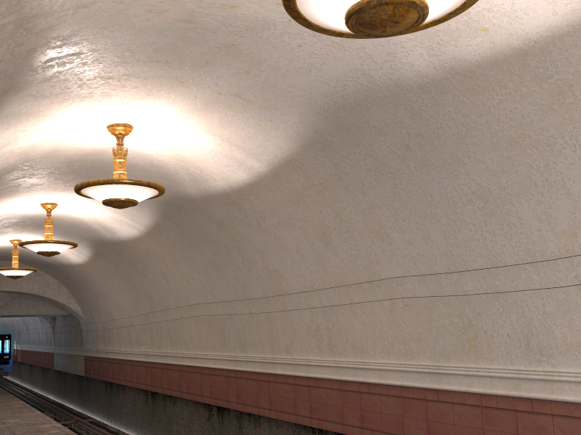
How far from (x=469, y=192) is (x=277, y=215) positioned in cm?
314

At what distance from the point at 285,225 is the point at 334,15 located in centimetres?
543

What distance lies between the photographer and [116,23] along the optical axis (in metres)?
4.73

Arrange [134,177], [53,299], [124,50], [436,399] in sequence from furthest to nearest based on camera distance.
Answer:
[53,299]
[134,177]
[436,399]
[124,50]

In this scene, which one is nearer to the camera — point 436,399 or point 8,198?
point 436,399

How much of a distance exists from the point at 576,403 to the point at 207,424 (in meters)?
8.32

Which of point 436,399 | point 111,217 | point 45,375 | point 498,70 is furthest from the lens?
point 45,375

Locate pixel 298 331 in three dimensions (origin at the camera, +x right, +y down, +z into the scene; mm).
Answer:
(119, 1622, 9264)

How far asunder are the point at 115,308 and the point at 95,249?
2.96 meters

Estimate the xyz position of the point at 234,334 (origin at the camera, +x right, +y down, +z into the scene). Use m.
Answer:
(-0.96, 2.02, 11.13)

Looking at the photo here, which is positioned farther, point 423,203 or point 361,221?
point 361,221

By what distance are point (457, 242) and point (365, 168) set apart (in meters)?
1.17

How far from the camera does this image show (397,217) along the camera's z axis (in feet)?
22.4

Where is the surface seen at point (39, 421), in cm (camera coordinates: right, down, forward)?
(-492, 400, 1245)

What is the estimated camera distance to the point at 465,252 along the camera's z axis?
6274 mm

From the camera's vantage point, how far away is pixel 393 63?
5278mm

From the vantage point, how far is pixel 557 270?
5494 millimetres

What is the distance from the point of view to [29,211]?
39.7ft

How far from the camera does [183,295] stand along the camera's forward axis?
12.8 m

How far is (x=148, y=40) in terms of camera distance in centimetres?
523

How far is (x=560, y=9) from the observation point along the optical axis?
422 centimetres

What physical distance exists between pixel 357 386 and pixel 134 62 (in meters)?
4.73

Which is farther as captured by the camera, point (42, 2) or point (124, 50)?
point (124, 50)
